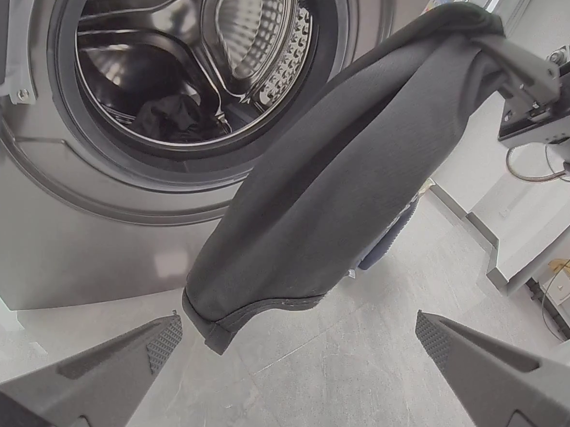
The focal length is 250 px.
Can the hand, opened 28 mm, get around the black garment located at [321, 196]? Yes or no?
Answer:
no
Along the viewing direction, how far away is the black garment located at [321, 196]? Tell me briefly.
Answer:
Roughly 120 mm.
